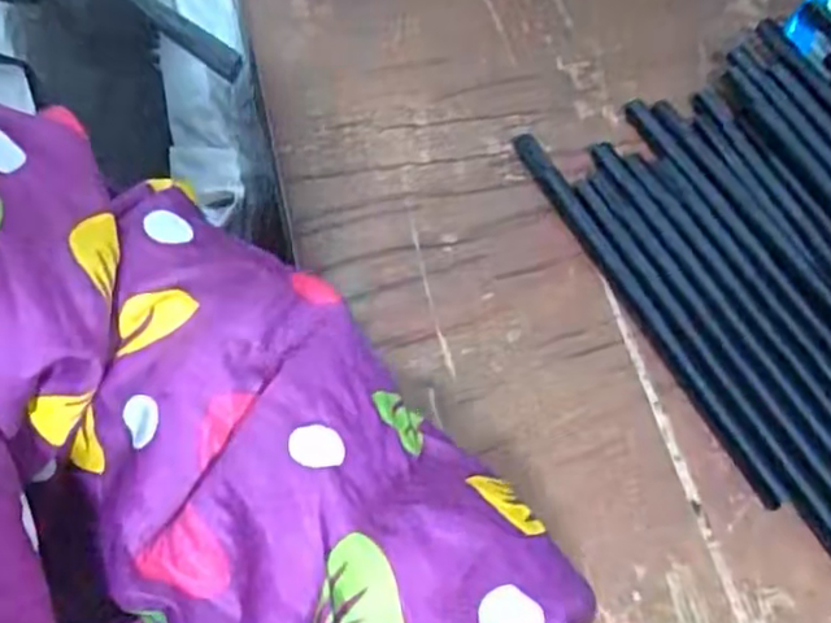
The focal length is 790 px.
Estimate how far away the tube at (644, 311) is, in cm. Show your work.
Opposite edges: (517, 135), (780, 503)
Real span ≈ 23.4 cm
Span in pixels = √((780 - 517)² + (503 - 135)²) = 452 px
Distance from the camera = focal length · real span / span in pixels = 790 · 23.4 / 452 = 40.9 cm
